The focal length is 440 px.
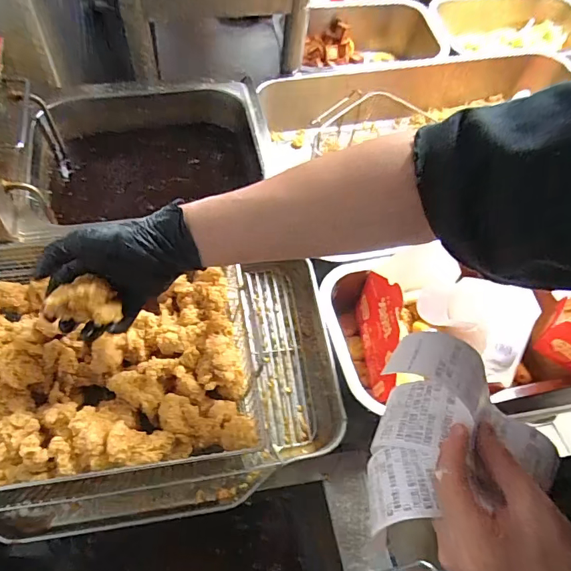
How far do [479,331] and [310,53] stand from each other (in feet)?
2.246

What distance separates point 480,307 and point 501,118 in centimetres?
32.8

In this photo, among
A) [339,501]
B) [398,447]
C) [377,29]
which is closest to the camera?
[398,447]

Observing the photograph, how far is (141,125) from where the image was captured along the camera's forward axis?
709 millimetres

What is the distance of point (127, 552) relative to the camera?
515mm

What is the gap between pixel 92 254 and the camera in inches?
14.84

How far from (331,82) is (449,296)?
0.430 metres

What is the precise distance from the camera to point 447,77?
2.924 ft

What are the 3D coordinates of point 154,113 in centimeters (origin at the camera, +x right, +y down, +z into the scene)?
(-20.6, -26.2, 69.6)

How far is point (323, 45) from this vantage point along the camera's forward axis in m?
0.974

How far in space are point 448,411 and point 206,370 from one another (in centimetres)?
26.2

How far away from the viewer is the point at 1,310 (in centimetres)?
48.4

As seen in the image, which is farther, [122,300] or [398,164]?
[122,300]

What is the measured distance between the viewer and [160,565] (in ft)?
1.689

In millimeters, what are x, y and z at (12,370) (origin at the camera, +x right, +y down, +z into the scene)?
(-283, 88, 421)

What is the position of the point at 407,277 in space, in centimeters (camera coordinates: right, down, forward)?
(16.1, -0.7, 63.0)

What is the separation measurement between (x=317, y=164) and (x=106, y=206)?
39.1 centimetres

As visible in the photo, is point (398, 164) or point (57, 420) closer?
point (398, 164)

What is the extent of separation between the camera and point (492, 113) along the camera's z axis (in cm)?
32.3

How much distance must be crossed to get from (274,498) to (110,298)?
359 mm

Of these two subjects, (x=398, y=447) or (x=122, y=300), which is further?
(x=122, y=300)

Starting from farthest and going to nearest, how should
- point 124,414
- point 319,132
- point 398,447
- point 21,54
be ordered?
point 319,132, point 21,54, point 124,414, point 398,447

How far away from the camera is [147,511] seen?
477mm
